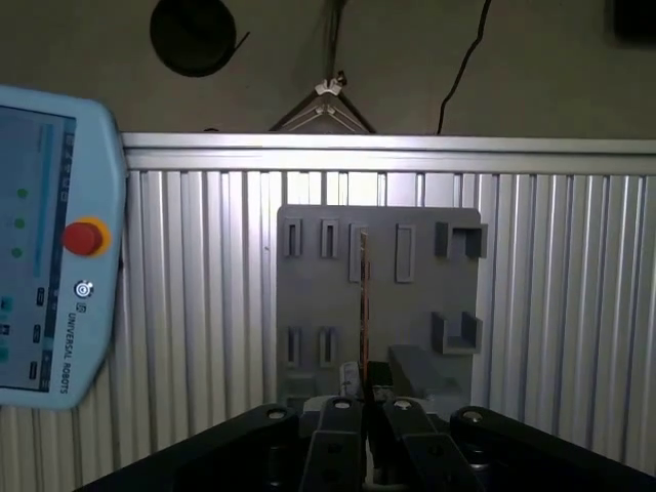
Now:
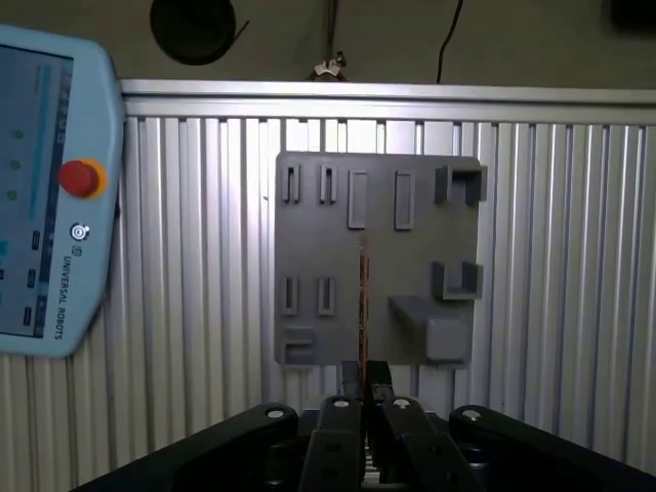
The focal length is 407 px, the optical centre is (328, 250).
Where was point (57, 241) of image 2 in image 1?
[62, 298]
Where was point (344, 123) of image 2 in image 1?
[345, 174]
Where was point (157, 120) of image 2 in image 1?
[159, 173]
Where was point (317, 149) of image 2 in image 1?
[318, 201]
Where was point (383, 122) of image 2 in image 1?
[384, 173]
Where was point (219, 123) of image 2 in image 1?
[221, 175]
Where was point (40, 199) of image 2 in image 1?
[44, 256]
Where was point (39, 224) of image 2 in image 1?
[44, 281]
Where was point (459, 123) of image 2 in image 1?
[460, 174]
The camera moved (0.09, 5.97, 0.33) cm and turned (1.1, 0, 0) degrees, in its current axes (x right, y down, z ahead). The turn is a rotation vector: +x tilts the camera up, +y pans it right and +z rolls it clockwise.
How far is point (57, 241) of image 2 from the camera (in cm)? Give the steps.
Same point in image 1: (62, 298)
Lens distortion: small
Corrected for the turn = (62, 298) rotated by (-1.1, 0, 0) degrees = (61, 306)
Shift in y = 306 − 241 = 65 px
Pixels from centre = 306 − 250 = 56 px
Depth = (focal length × move down − pixels from centre × move ahead) ÷ shift = (407 × 5.97 − 56 × 0.33) ÷ 65 = (2429.79 − 18.48) ÷ 65 = 2411.31 ÷ 65 = 37.1 cm
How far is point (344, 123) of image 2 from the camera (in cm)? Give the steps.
Same point in image 1: (345, 174)
Lens distortion: small
Corrected for the turn = (345, 174) rotated by (-1.1, 0, 0) degrees = (345, 182)
Shift in y = 182 − 123 = 59 px
Pixels from centre = 182 − 250 = -68 px
Depth = (focal length × move down − pixels from centre × move ahead) ÷ shift = (407 × 5.97 − (-68) × 0.33) ÷ 59 = (2429.79 − (-22.44)) ÷ 59 = 2452.23 ÷ 59 = 41.6 cm
